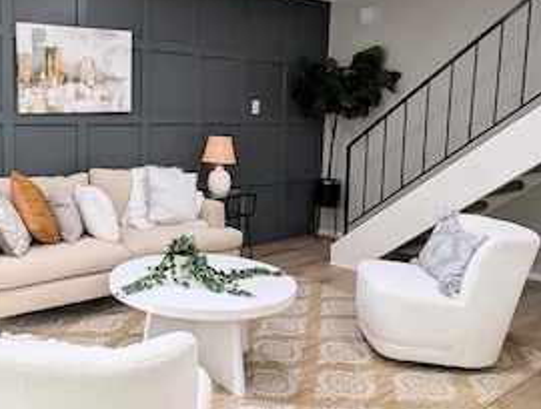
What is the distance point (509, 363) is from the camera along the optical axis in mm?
3374

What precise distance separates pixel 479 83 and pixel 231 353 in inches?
153

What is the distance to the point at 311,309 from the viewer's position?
391cm

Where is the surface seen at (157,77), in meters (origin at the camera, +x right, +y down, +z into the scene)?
(-1.01, -1.12, 4.53)

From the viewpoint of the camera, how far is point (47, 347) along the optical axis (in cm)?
116

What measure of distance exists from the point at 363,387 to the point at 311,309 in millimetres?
1060

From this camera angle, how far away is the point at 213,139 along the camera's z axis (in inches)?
187

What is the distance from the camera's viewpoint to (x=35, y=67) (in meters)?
3.60

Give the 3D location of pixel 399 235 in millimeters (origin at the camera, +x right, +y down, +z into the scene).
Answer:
(957, 233, 4782)

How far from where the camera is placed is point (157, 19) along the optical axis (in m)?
4.42

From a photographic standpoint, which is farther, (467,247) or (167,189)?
(167,189)

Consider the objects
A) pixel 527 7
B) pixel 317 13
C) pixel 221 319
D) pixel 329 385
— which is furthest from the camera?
pixel 317 13

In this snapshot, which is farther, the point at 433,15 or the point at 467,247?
the point at 433,15

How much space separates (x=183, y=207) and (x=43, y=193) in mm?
1151

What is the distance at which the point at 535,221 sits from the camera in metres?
5.21

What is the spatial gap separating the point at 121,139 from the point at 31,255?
1.61 m

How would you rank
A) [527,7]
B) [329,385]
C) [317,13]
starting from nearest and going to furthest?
[329,385], [527,7], [317,13]

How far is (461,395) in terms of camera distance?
2.92 m

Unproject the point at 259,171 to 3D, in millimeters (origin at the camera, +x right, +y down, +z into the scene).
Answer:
(-172, -351, 5643)

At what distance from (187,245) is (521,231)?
166cm

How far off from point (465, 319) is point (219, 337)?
1.26 m

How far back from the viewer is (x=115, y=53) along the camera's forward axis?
412 centimetres

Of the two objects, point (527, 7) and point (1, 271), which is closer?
point (1, 271)
